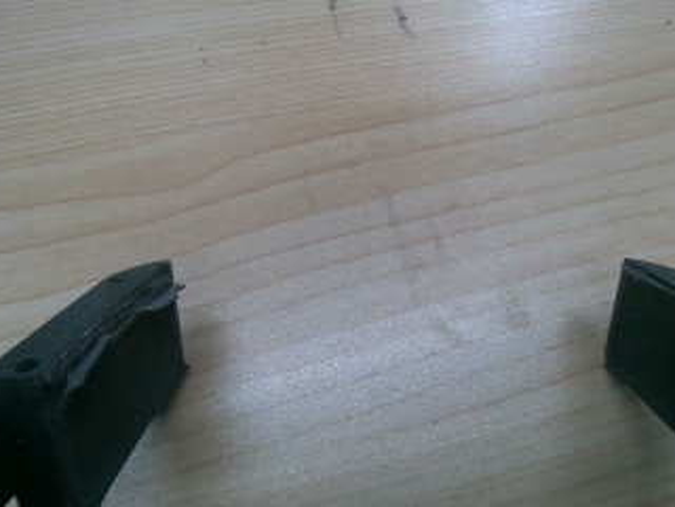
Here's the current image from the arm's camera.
Of pixel (452,161) and pixel (644,353), the more distant from the viewpoint is pixel (452,161).
Relative to the camera, pixel (349,423) sits at a depth of 9.6cm.
Measured from the camera, pixel (9,102) is 13.2cm away.
Of the two, pixel (406,383) and pixel (264,172), the one nearest the camera is pixel (406,383).
Pixel (98,138) has a depth from the camera of 12.6cm.
